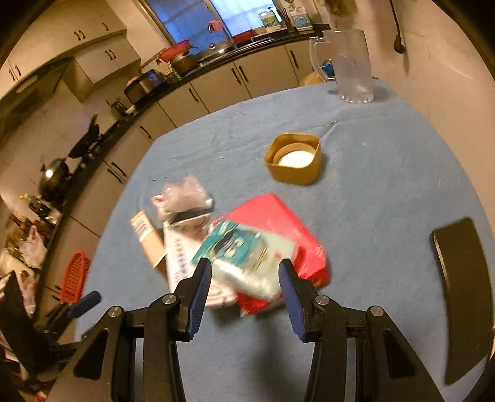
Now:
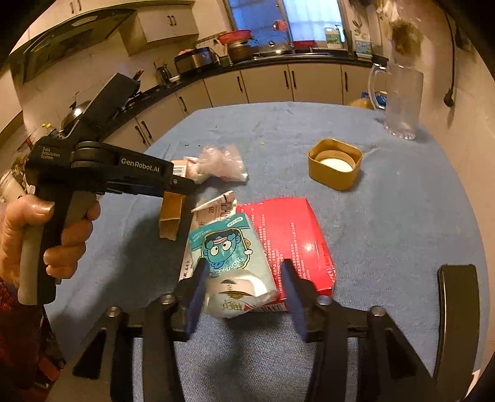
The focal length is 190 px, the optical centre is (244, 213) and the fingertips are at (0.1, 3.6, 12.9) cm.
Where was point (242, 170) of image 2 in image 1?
[205, 197]
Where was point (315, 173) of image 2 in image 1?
[277, 176]
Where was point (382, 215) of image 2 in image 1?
[356, 196]
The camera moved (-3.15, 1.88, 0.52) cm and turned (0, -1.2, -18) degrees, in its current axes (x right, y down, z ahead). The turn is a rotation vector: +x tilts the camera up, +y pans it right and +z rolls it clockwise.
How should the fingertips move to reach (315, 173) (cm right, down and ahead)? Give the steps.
In image 1: (277, 176)
Lens distortion: too large to triangulate
Estimated depth ≈ 22.5 cm
Right of the camera ≈ 9.0 cm
Down from the camera ≈ -5.0 cm
Offset = (right, down, depth) - fingertips = (9.0, -5.0, 22.5) - (0.1, 3.6, 12.9) = (8.9, -8.6, 9.6) cm
Between the fingers? no
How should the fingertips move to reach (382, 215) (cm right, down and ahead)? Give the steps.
In image 1: (356, 196)
Lens distortion: too large to triangulate
Estimated depth ≈ 17.5 cm
Right of the camera ≈ 15.9 cm
Down from the camera ≈ 0.3 cm
Offset = (right, down, depth) - fingertips = (15.9, 0.3, 17.5) - (0.1, 3.6, 12.9) = (15.8, -3.3, 4.6) cm
Between the fingers? no
